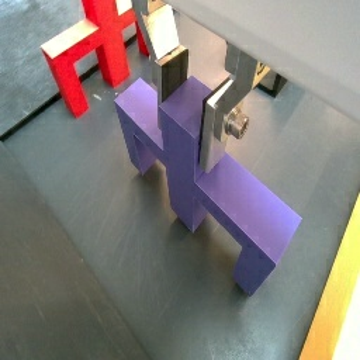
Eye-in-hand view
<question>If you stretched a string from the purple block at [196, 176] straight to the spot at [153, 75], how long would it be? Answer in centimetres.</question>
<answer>6.1cm</answer>
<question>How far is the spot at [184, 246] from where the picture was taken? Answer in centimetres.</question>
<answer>21.1cm</answer>
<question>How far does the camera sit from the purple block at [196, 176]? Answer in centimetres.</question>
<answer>16.1cm</answer>
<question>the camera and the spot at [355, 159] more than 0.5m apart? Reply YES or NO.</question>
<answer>NO</answer>
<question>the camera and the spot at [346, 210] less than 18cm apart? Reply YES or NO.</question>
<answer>NO</answer>
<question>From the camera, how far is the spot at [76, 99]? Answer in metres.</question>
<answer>0.283m</answer>
